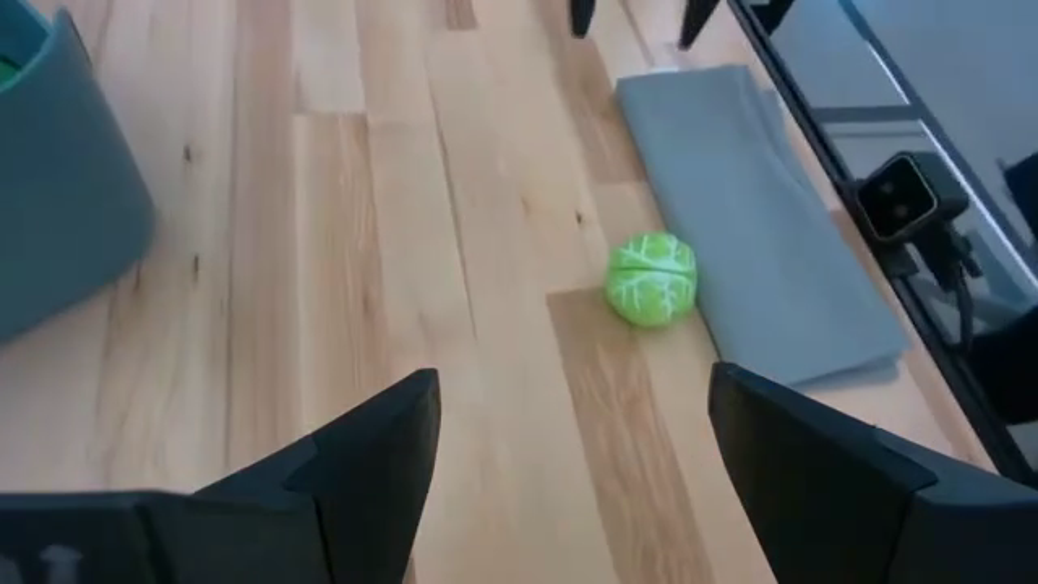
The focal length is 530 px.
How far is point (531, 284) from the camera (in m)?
0.301
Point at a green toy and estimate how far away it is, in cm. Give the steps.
Pixel: (654, 276)
Endpoints: (651, 234), (651, 326)
Size in pixels = 326 - 234 = 92 px
Physical size ≈ 5.0 cm
Distance = focal length * physical size / size in pixels = 530 * 5.0 / 92 = 28.8 cm
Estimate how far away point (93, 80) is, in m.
0.210
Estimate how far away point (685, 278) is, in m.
0.274
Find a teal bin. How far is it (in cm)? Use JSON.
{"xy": [77, 216], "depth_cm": 21.7}
